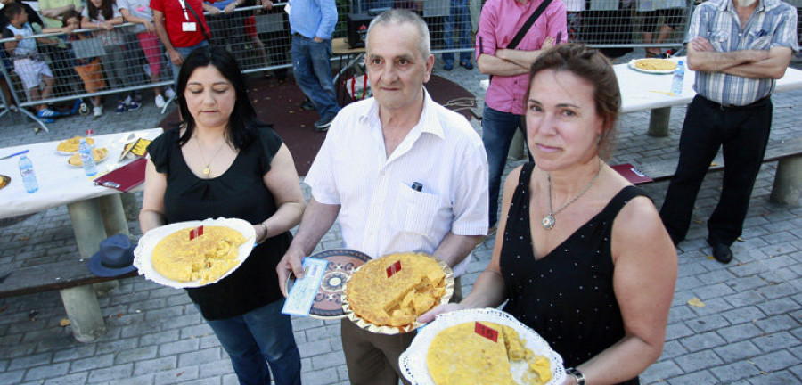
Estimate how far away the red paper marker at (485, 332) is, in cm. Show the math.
Edges: (474, 326), (498, 337)
Real size across the view ≈ 10.5 cm
Size in the image = √((498 - 474)² + (337 - 326)²) = 26 px
Focal length ≈ 550 px
Distance = focal length × real size / size in the image = 550 × 10.5 / 26 = 222.1 cm
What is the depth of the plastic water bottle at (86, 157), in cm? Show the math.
Edges: (82, 137), (91, 176)
Real size across the view ≈ 35.8 cm
Size in the image = √((91 - 82)² + (176 - 137)²) = 40 px
Distance = focal length × real size / size in the image = 550 × 35.8 / 40 = 492.2 cm
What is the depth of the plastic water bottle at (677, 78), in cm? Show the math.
Edges: (680, 60), (676, 96)
Real size across the view ≈ 38.2 cm
Size in the image = √((680 - 676)² + (96 - 60)²) = 36 px
Distance = focal length × real size / size in the image = 550 × 38.2 / 36 = 583.6 cm
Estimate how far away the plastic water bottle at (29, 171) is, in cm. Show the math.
Edges: (22, 155), (33, 193)
Real size across the view ≈ 33.0 cm
Size in the image = √((33 - 22)² + (193 - 155)²) = 40 px
Distance = focal length × real size / size in the image = 550 × 33.0 / 40 = 453.8 cm
